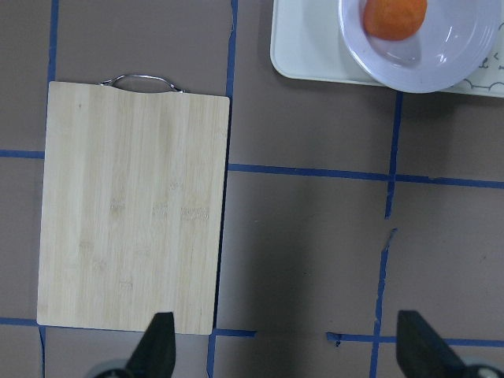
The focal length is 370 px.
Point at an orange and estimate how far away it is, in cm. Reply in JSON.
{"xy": [392, 20], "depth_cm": 45.1}
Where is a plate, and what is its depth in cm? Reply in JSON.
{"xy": [455, 37], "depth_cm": 51.2}
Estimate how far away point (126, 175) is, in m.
0.488
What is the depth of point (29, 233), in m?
0.501
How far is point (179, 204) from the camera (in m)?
0.495
